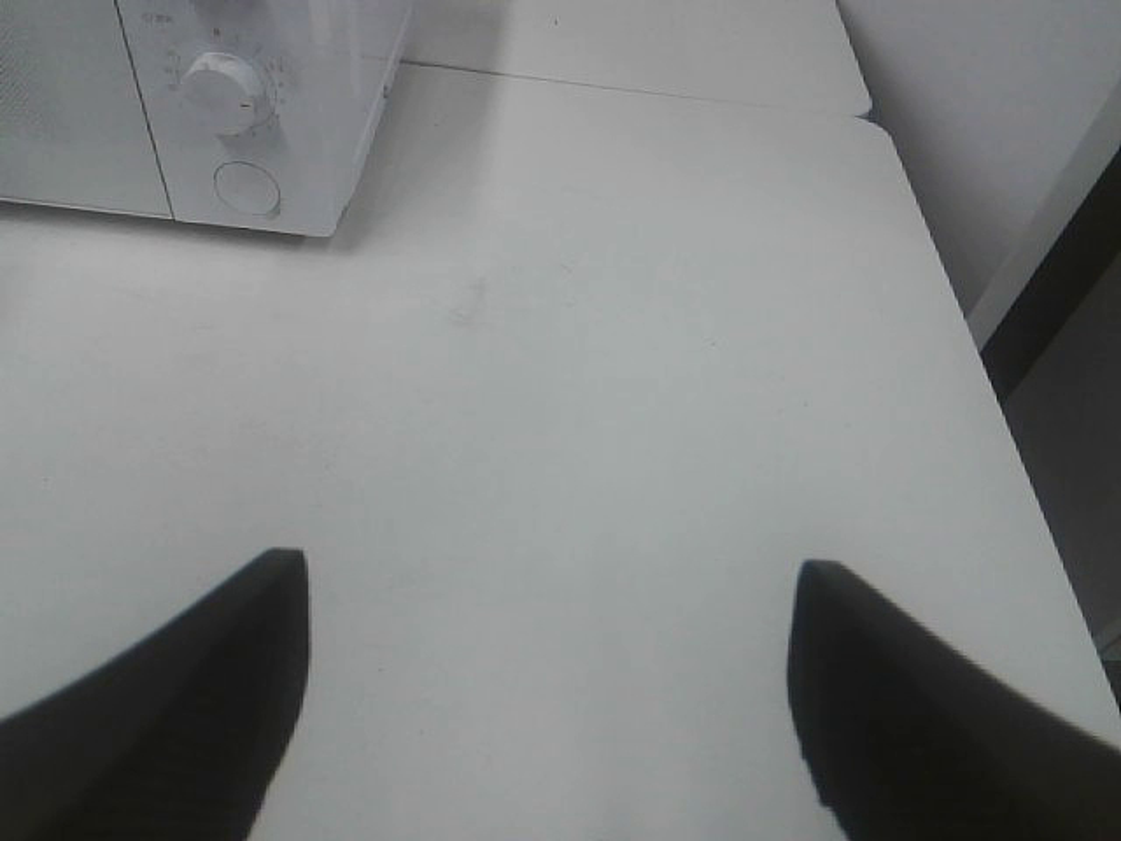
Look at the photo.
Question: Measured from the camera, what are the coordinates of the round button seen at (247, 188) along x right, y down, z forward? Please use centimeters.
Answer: (-17.5, -11.2, 49.2)

